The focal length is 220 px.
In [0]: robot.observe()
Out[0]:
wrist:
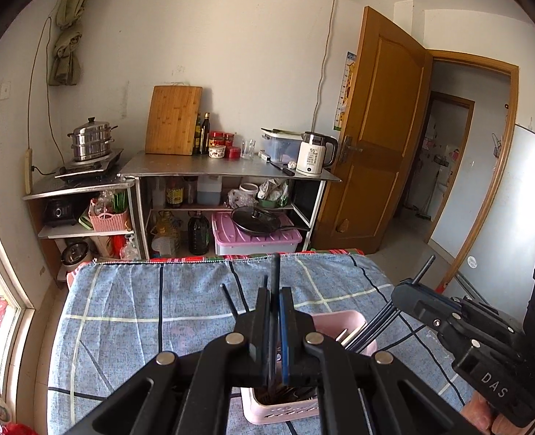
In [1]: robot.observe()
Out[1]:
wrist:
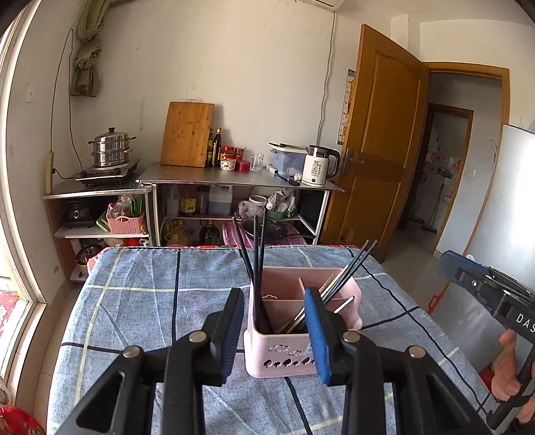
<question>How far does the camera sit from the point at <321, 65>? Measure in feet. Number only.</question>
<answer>4.6</answer>
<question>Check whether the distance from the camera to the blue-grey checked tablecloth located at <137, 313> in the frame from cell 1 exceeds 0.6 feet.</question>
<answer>Yes.</answer>
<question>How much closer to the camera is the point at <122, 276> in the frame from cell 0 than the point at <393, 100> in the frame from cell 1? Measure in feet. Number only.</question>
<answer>3.0</answer>
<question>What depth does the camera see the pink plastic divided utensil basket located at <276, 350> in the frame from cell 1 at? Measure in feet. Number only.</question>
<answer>0.8</answer>
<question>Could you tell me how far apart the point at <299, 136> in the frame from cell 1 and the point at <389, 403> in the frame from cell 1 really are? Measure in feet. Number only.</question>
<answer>5.4</answer>
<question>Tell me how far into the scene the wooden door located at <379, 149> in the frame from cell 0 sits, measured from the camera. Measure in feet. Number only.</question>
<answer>4.5</answer>
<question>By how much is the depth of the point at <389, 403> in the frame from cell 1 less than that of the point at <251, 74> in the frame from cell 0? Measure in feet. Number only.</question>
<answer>3.3</answer>
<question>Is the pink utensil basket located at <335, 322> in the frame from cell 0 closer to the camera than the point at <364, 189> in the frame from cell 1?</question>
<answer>Yes.</answer>
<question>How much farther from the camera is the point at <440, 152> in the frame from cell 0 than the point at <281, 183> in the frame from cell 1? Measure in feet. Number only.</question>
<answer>5.1</answer>
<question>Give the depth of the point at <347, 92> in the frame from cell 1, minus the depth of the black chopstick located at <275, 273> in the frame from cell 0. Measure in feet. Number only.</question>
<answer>4.6</answer>
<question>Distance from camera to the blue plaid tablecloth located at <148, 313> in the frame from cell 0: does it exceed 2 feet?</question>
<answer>No.</answer>
